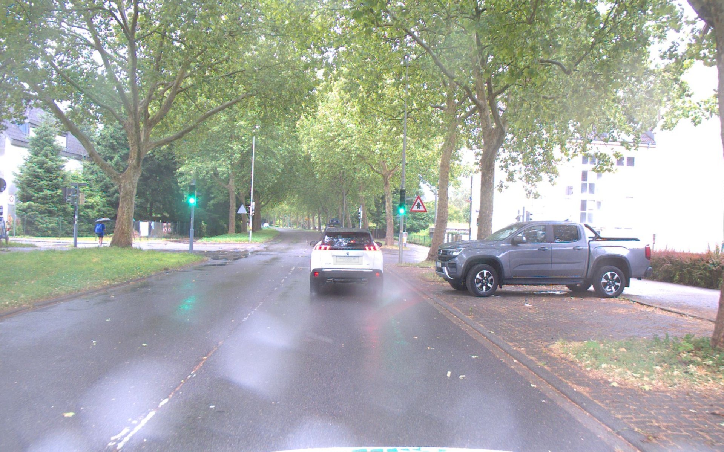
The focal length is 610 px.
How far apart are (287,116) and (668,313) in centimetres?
2528

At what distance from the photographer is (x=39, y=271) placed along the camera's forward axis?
15382 millimetres

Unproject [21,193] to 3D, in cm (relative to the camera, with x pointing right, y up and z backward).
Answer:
(-2686, 211, -4719)

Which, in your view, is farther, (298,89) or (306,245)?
(298,89)

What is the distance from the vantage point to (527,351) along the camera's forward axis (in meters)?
7.75

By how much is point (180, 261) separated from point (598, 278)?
567 inches

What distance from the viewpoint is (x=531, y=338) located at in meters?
8.72

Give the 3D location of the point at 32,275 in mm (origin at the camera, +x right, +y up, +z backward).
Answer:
(-7886, -1194, -14330)

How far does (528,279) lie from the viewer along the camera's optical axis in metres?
14.9

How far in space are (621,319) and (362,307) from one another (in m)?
5.48

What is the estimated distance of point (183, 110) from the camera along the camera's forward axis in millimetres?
36596

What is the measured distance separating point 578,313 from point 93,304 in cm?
931

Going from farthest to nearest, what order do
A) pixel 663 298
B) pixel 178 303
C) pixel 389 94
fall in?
pixel 389 94 → pixel 663 298 → pixel 178 303

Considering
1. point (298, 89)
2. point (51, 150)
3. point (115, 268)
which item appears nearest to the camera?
point (115, 268)

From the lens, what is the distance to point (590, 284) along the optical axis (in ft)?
54.5

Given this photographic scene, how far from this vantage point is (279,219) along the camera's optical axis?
1371cm

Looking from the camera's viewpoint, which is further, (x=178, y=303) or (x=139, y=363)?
(x=178, y=303)

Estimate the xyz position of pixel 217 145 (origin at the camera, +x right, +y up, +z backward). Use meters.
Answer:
(-13.80, 6.77, -55.91)

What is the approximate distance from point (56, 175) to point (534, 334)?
47.6 meters

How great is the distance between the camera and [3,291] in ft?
37.2

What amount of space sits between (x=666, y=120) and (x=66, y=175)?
44.6m

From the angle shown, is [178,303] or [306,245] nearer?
[178,303]

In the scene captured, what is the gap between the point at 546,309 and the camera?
12.3 meters
